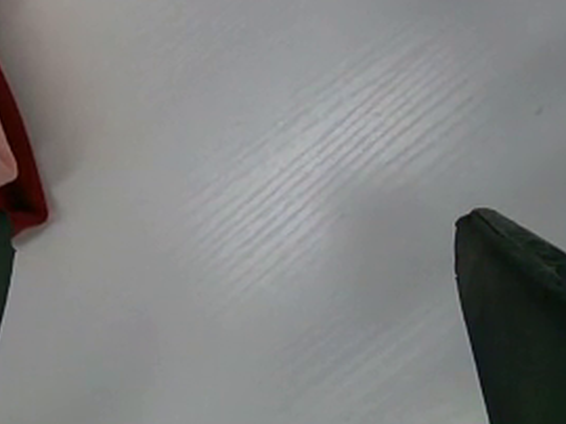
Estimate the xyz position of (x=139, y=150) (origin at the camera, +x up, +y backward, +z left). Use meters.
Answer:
(0.025, -0.322, 0.057)

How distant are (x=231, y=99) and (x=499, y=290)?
0.666 ft

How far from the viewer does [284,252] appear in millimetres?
311

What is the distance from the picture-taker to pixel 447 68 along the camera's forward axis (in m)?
0.293

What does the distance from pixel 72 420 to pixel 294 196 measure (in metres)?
0.129

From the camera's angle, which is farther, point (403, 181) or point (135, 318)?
point (135, 318)

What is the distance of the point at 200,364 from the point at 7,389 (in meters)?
0.085

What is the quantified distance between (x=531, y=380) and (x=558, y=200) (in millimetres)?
190

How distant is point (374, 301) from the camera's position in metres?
0.305

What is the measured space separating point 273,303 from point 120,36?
0.120m

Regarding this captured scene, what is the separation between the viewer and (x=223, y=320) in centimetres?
31.8

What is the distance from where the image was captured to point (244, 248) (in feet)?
1.032

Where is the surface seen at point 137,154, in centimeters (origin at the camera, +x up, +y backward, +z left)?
(2.3, -32.2, 5.8)

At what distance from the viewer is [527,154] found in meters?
0.289

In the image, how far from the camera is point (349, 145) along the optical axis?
30.3 centimetres

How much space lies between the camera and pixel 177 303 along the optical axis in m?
0.322

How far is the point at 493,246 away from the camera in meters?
0.125

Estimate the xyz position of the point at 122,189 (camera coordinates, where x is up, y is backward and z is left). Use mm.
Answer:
(9, -324, 64)

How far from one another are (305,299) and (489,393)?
0.181 meters
